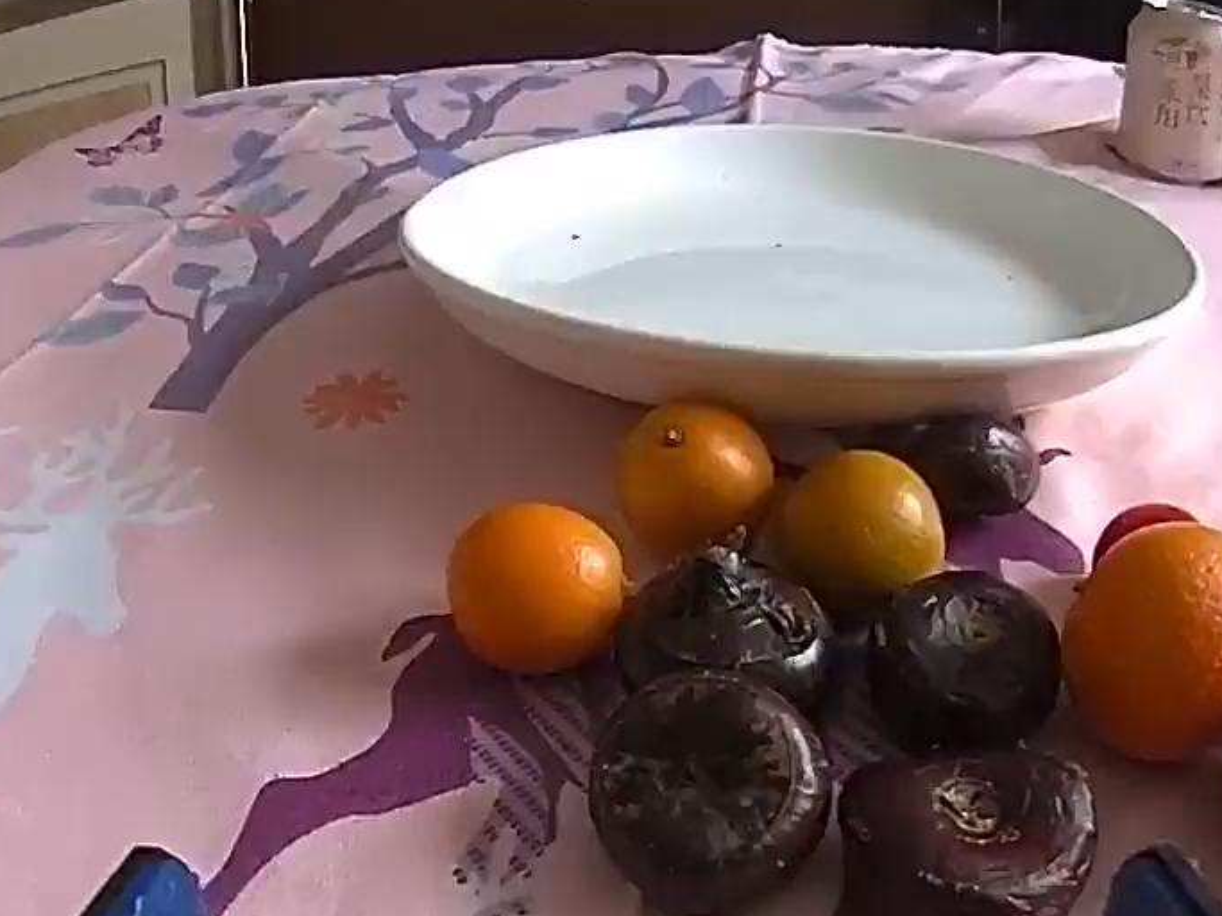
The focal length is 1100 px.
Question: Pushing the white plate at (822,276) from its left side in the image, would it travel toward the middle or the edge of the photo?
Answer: the edge

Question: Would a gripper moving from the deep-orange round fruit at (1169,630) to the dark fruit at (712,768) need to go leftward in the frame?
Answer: yes

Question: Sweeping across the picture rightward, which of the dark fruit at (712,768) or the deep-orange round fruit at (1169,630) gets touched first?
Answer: the dark fruit

